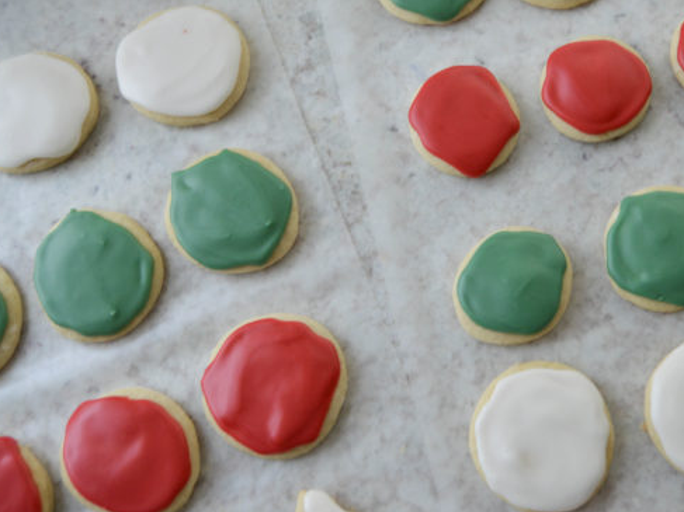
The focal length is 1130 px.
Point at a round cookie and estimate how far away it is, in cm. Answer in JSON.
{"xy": [542, 438], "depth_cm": 45.6}
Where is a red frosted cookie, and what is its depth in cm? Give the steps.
Pixel: (275, 386)
Edge pixels: (228, 441), (326, 330)
Size in pixels = √((326 - 228)² + (441 - 330)²) = 148 px
Physical size ≈ 6.1 cm
Depth = focal length · physical size / size in pixels = 1130 · 6.1 / 148 = 46.6 cm
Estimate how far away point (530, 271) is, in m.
0.465
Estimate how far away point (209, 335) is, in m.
0.482
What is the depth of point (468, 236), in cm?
48.5
